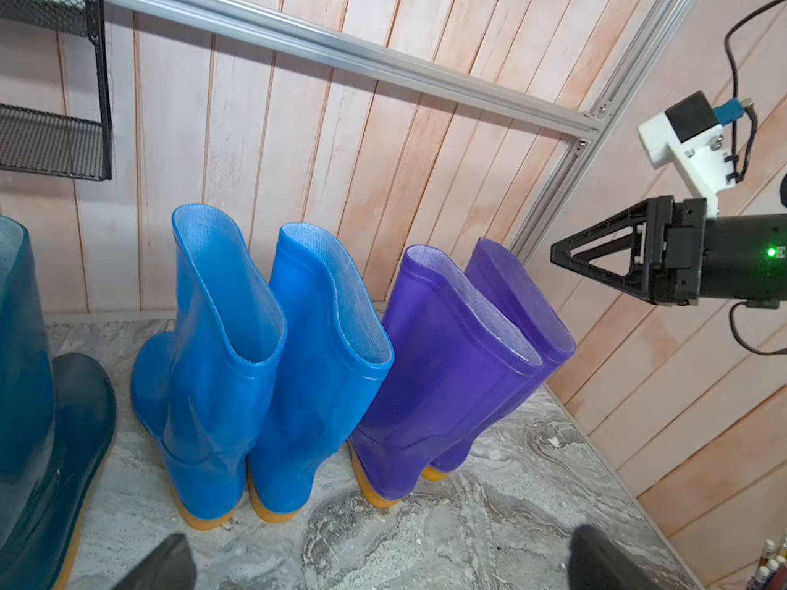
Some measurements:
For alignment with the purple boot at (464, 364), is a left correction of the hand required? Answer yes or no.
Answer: No
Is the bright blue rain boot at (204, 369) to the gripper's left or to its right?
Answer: Left
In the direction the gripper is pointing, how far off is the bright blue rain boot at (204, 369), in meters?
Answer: About 0.183 meters
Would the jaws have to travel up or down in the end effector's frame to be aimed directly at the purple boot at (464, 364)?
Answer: Down
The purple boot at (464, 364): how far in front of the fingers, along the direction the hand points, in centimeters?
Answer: About 24.7 centimeters
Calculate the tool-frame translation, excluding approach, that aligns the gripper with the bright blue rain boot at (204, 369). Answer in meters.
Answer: 0.125 meters left, then 0.080 meters down
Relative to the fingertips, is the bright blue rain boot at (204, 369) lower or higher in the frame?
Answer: Higher
